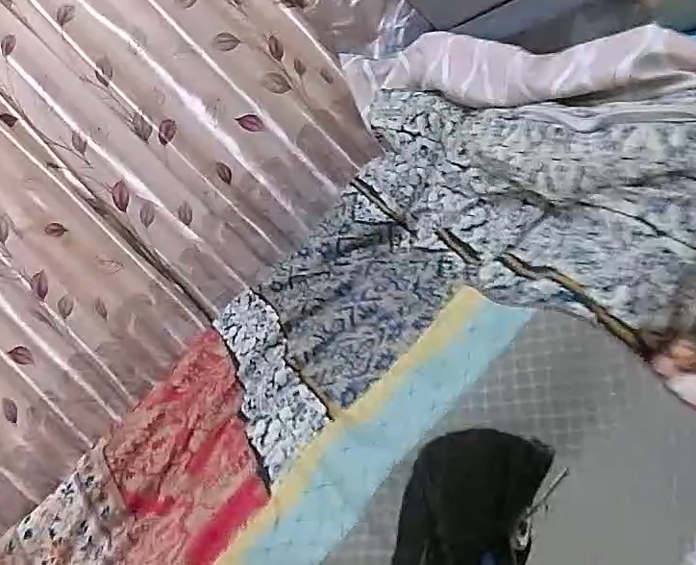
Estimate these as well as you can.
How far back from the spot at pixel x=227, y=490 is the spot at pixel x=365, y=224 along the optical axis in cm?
29.7 centimetres.
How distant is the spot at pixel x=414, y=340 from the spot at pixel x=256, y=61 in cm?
78.7 centimetres.
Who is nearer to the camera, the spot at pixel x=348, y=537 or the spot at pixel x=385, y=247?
The spot at pixel x=348, y=537.
